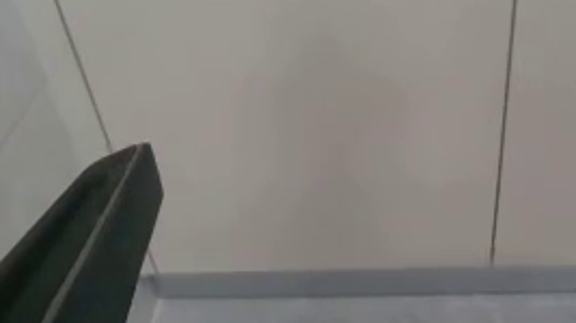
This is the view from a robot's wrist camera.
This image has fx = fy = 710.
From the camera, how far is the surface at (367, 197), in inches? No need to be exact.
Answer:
31 inches
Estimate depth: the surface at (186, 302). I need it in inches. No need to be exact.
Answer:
39 inches
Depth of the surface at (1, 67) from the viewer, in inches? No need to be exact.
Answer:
26 inches
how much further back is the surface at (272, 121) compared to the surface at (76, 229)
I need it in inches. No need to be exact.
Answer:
25 inches
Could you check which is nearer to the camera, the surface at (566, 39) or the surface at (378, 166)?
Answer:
The surface at (566, 39)
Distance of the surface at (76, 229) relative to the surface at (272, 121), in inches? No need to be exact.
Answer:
25 inches
